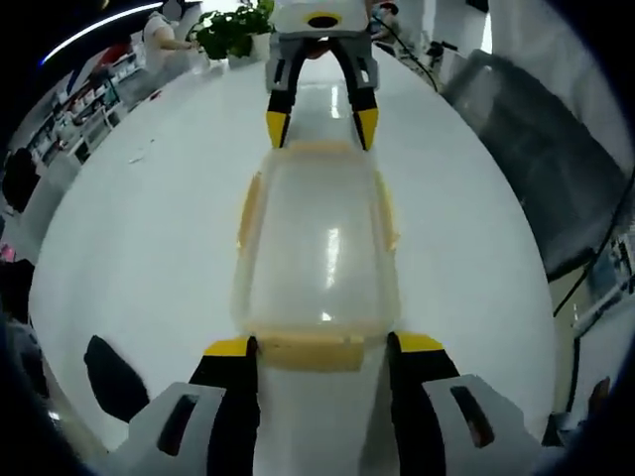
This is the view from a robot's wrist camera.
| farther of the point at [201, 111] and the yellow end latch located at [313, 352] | point at [201, 111] |
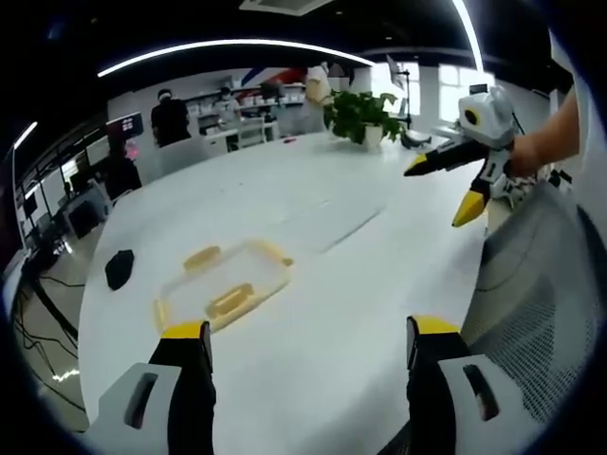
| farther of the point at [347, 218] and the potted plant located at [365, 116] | potted plant located at [365, 116] |
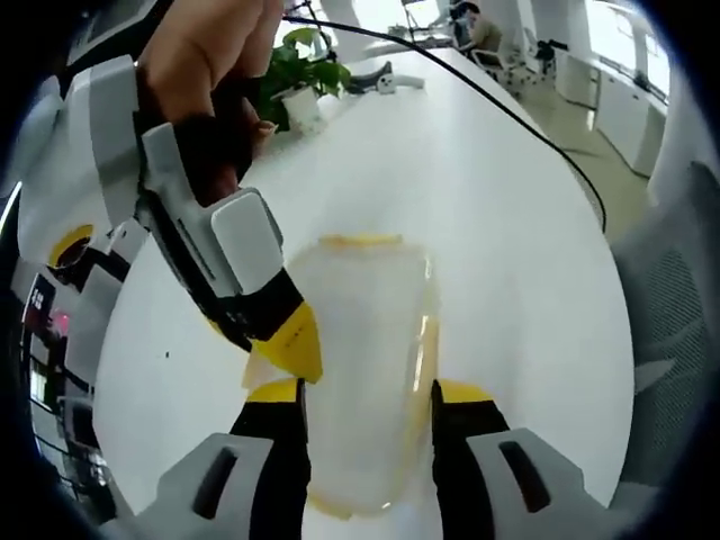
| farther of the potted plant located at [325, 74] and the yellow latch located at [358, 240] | potted plant |
